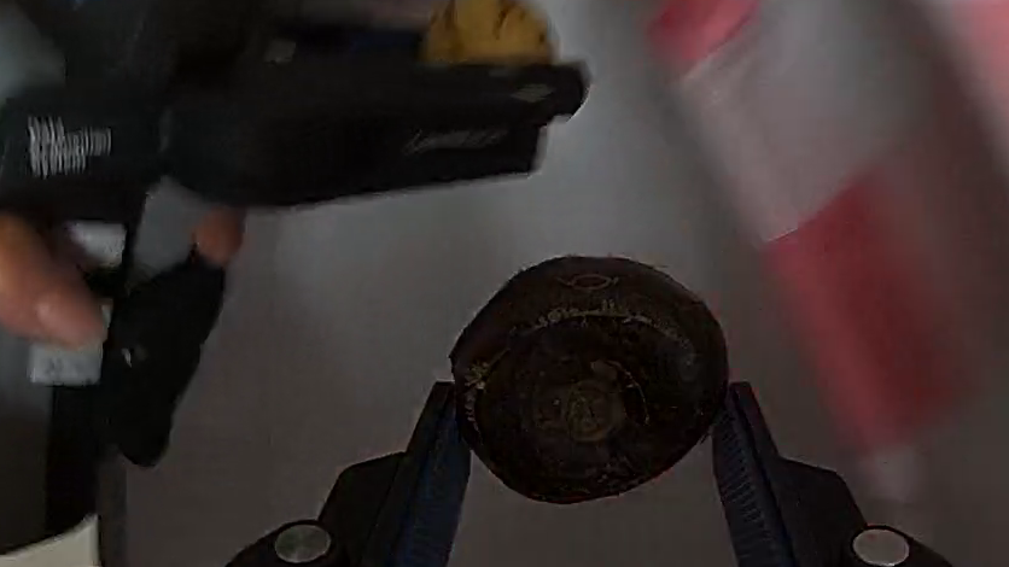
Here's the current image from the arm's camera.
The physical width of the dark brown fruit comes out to four centimetres.
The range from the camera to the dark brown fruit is eleven centimetres.
